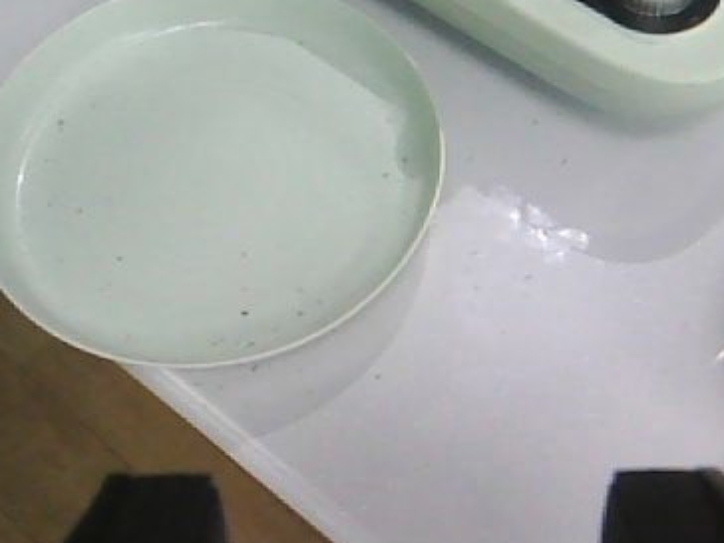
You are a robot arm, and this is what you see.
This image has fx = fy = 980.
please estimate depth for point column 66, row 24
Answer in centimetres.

Depth: 42.0 centimetres.

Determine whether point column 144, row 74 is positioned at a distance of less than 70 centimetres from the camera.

Yes.

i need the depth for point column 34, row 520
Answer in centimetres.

I'd say 114.1 centimetres.

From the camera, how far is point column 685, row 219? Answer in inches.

15.4 inches, roughly.

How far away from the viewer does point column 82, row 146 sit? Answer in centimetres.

Its depth is about 41.3 centimetres.

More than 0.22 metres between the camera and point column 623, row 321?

Yes.

